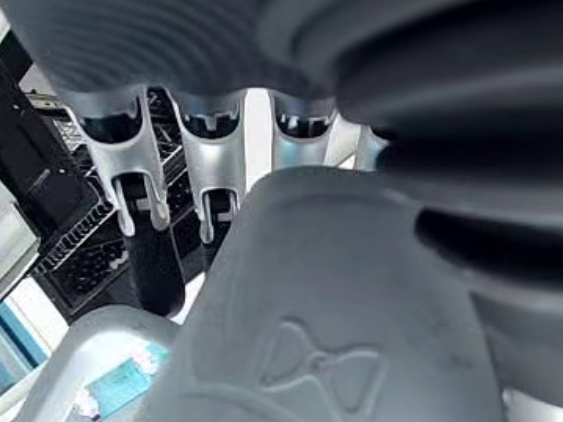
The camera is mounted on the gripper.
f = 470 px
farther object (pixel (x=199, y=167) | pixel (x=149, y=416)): Pixel (x=199, y=167)
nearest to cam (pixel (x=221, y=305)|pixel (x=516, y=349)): Pixel (x=516, y=349)
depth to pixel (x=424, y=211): 2.7 inches
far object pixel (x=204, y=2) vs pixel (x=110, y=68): Pixel (x=110, y=68)
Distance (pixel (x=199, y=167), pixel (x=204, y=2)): 3.6 inches
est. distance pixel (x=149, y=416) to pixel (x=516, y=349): 2.5 inches
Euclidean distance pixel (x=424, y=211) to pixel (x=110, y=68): 2.4 inches
